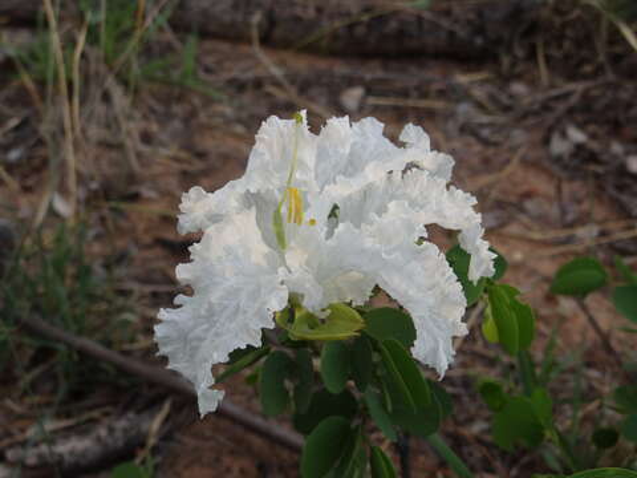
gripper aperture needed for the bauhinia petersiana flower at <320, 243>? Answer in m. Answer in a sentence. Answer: Width-wise, the bauhinia petersiana flower at <320, 243> comes in at 0.076 metres.
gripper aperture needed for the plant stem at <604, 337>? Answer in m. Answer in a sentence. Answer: Width-wise, the plant stem at <604, 337> comes in at 0.002 metres.
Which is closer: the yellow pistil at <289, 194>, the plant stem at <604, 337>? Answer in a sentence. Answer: Of the yellow pistil at <289, 194> and the plant stem at <604, 337>, the lower depth value goes to the yellow pistil.
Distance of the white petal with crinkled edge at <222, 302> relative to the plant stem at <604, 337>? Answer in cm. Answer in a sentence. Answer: From the plant stem at <604, 337> to the white petal with crinkled edge at <222, 302> it is 15.2 centimetres.
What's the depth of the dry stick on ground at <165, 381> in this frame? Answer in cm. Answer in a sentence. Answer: The dry stick on ground at <165, 381> is at a depth of 38.0 centimetres.
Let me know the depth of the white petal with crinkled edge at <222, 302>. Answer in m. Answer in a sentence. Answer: The white petal with crinkled edge at <222, 302> has a depth from the camera of 0.262 metres.
